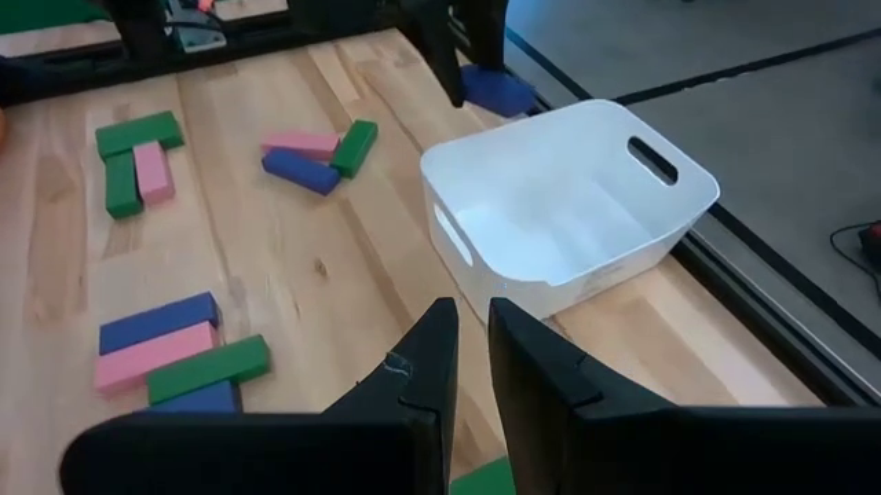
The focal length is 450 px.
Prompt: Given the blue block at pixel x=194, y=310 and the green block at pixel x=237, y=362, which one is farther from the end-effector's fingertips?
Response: The blue block

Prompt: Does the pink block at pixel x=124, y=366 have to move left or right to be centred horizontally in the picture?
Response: Right

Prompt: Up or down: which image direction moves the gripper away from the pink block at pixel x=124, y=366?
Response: Up

